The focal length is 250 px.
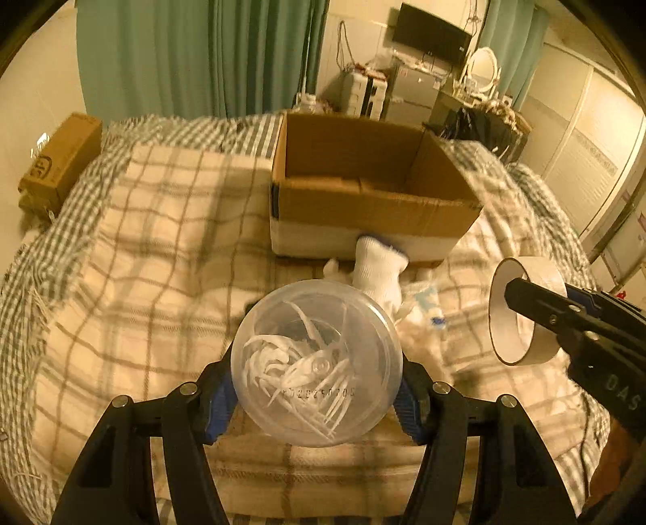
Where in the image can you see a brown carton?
(61,162)

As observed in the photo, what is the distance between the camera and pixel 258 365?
9.0 cm

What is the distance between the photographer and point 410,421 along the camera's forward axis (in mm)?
70

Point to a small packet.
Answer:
(424,311)

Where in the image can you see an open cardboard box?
(372,190)

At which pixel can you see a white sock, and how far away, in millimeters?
[380,271], 210 millimeters

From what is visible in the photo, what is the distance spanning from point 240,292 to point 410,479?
0.794 ft

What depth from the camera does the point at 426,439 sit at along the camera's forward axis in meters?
0.061

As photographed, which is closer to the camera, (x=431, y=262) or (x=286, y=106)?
(x=431, y=262)

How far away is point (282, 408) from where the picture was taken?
84mm

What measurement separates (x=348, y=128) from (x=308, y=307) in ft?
1.015

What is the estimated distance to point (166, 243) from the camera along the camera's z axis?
0.859 feet

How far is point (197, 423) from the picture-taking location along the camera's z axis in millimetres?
62

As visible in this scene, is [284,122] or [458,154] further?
[458,154]

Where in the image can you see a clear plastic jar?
(317, 364)

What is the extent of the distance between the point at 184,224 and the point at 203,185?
72 mm

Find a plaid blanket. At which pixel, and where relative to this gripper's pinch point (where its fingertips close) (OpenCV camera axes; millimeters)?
[162, 242], offset (-191, -74, 129)

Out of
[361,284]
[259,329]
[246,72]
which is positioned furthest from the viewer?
[246,72]

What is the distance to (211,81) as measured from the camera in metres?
1.394

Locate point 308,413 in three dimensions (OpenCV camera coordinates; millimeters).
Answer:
(-4, 52, 83)

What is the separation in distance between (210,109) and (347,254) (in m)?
2.079

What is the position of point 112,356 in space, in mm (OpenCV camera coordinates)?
(-209, 83, 177)

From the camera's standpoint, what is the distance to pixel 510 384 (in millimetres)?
167
